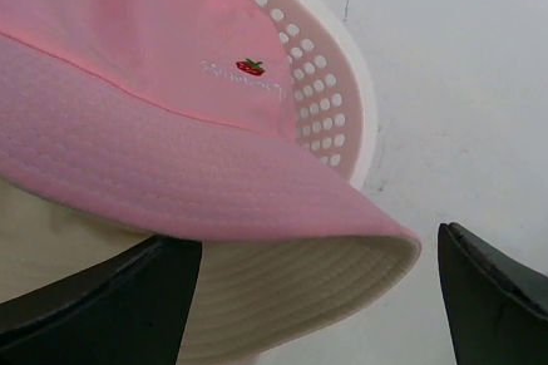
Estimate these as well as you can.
To crop the brim at (299, 250) out of this picture while leaving the pink bucket hat at (104, 26) in, which edge, right or left, should the crop come from?
right
Which way, right or left in the camera view, would the brim at (299, 250) need to slide to close the horizontal gap with the pink bucket hat at (104, 26)?
left
